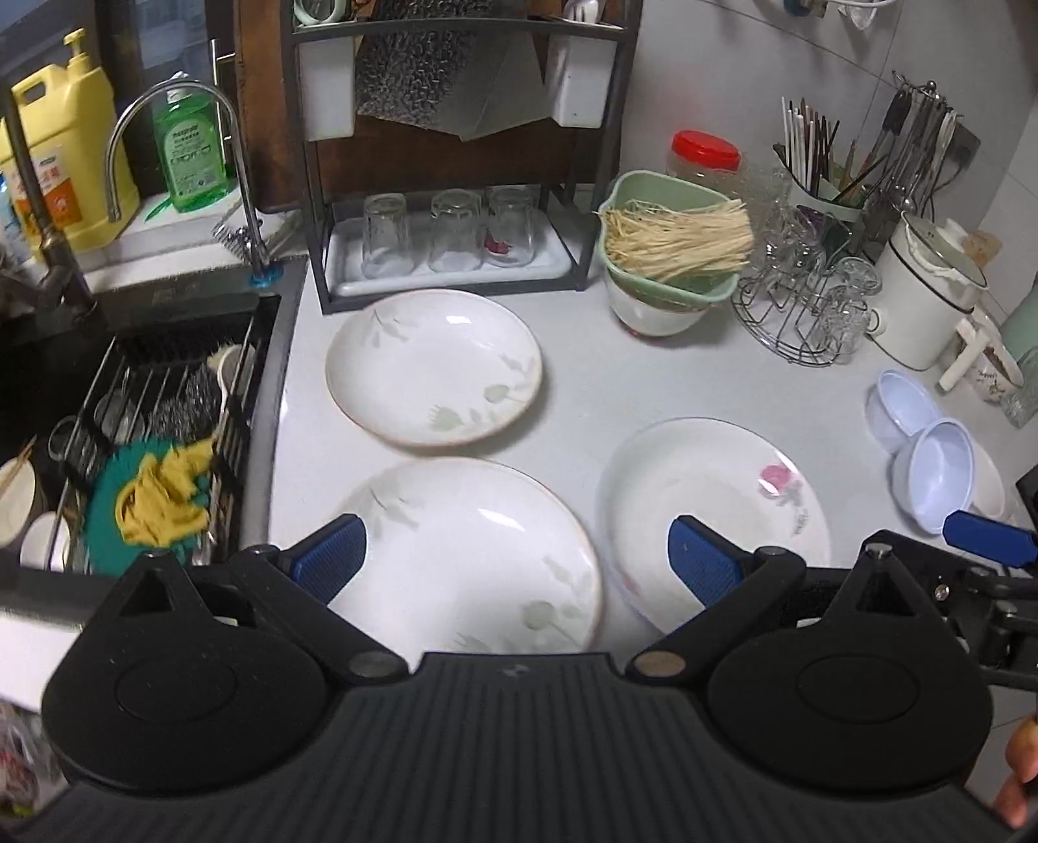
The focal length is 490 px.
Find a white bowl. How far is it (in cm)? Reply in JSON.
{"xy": [931, 478], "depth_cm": 38.3}
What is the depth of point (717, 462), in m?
0.389
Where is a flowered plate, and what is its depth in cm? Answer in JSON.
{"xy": [427, 367], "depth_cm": 43.5}
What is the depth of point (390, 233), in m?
0.491
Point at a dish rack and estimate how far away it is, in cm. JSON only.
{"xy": [146, 367], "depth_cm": 48.5}
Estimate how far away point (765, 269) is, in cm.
52.3
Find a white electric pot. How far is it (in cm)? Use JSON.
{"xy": [920, 334], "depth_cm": 50.0}
